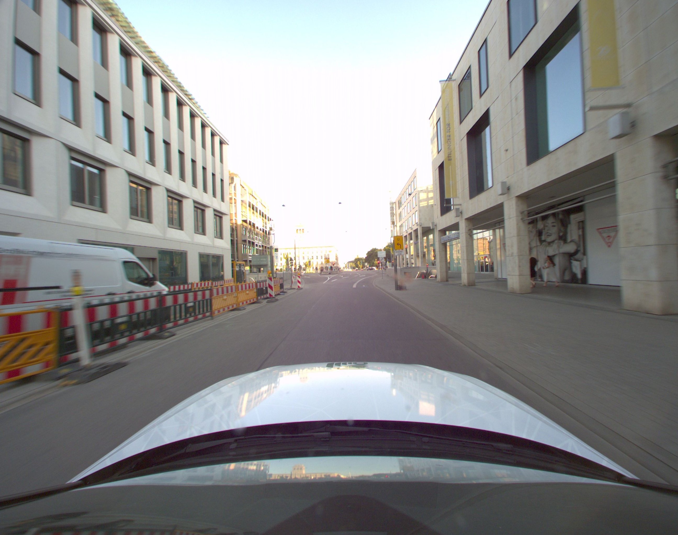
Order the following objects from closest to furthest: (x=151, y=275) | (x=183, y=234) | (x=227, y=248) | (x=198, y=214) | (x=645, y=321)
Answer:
1. (x=645, y=321)
2. (x=151, y=275)
3. (x=183, y=234)
4. (x=198, y=214)
5. (x=227, y=248)

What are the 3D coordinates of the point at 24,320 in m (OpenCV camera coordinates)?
(-4.61, 0.77, 3.66)

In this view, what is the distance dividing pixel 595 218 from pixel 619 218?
214 inches

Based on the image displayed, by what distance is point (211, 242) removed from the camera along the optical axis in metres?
19.3

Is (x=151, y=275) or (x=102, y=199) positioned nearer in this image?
(x=151, y=275)

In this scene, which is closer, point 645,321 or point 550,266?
point 645,321

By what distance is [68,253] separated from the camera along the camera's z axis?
19.0ft

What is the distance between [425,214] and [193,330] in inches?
1967

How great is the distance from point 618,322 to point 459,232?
1208cm

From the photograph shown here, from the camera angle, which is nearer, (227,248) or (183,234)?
(183,234)

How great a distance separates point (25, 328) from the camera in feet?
12.0

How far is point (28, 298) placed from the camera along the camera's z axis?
4929 mm

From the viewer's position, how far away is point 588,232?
1128 centimetres

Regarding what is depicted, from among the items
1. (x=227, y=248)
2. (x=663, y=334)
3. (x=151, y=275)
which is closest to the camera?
(x=663, y=334)

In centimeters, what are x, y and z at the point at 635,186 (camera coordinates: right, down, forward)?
(739, -200, 642)

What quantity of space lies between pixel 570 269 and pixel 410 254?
49.0 meters

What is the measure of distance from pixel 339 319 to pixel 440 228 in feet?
52.7

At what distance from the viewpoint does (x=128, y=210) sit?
485 inches

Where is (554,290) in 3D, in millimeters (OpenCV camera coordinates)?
(9271, 1075, 11142)

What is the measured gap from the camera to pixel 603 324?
5.52 metres

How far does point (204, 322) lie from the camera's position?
25.8ft

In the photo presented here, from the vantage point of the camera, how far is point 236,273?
26665 mm

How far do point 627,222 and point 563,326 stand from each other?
12.3 feet
